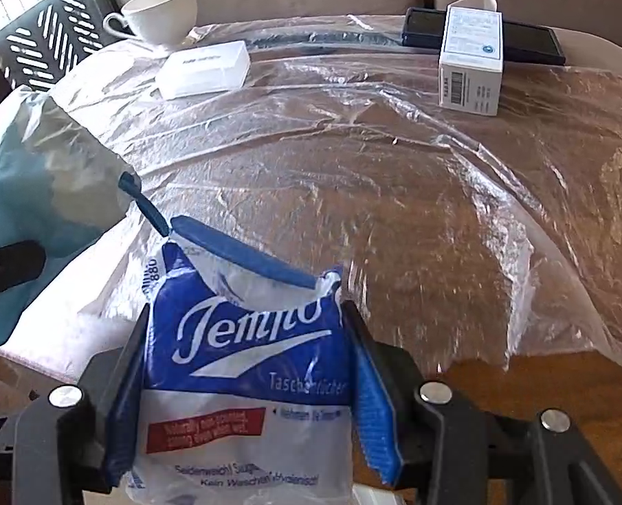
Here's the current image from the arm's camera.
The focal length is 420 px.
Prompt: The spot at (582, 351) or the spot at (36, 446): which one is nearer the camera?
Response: spot at (36, 446)

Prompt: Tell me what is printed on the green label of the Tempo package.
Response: The Tempo package has no green label; the Tempo name is printed in white on blue.

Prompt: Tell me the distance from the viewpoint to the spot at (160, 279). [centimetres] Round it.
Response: 11

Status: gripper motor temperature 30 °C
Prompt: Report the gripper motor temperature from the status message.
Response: The gripper motor temperature is 30 °C.

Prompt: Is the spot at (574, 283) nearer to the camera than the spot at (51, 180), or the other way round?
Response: spot at (51, 180)

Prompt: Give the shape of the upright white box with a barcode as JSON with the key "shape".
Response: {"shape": "rectangular cuboid"}

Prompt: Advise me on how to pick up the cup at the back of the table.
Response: Grip it gently by the handle or around its body and keep it upright, as it may be breakable and could hold liquid.

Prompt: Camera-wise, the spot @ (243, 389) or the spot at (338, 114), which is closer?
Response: spot @ (243, 389)

